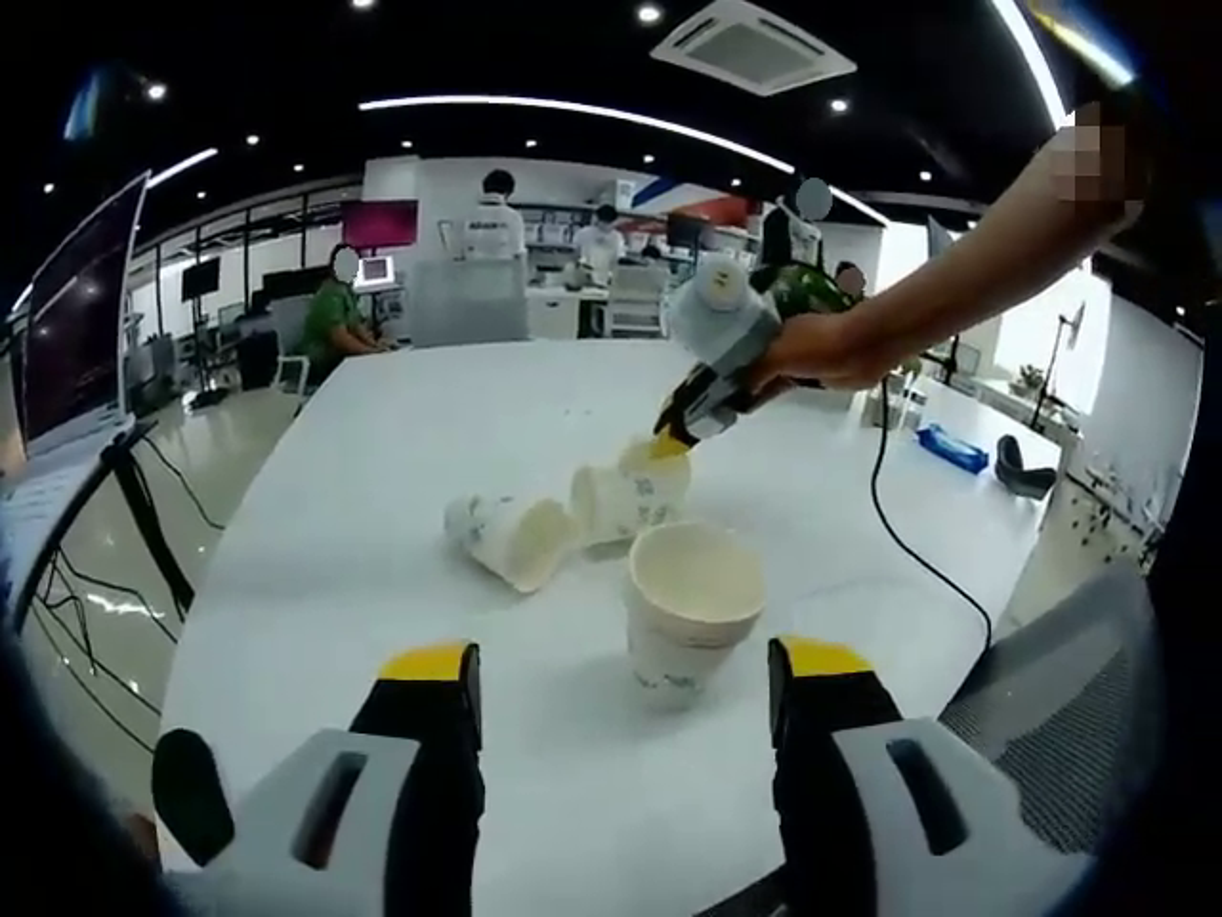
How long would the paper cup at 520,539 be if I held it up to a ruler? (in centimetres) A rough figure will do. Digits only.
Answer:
9
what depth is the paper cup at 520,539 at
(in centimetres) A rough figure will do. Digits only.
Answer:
28
